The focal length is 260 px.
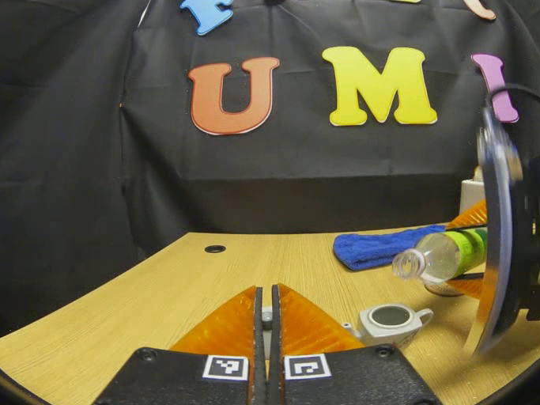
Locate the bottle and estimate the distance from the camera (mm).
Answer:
(439,256), 186 mm

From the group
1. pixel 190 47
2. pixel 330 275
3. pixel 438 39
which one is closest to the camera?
pixel 330 275

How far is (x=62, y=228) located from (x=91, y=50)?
693 millimetres

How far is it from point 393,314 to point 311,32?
877mm

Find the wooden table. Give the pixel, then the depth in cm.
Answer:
(170,296), 36.9 cm

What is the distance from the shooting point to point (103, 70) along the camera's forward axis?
63.4 cm

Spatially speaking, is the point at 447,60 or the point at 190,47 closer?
the point at 447,60

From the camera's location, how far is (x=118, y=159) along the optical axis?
0.752 metres

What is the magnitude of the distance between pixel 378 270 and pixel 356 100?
0.533 meters

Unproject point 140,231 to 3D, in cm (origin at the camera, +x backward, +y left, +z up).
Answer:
(-81.3, 46.0, -12.4)

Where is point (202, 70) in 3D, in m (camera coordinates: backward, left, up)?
(-0.733, 0.234, 0.508)

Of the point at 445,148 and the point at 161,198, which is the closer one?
the point at 445,148

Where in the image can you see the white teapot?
[391, 319]

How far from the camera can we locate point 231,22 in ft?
2.284

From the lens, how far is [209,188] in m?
0.756

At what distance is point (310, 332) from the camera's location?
0.311 feet

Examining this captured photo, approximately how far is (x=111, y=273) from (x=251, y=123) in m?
0.731

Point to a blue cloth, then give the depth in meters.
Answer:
(375, 248), 0.476 meters

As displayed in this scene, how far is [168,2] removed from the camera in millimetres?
701

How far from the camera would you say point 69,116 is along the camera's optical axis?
55.5 cm

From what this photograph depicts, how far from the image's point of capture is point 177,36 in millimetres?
729
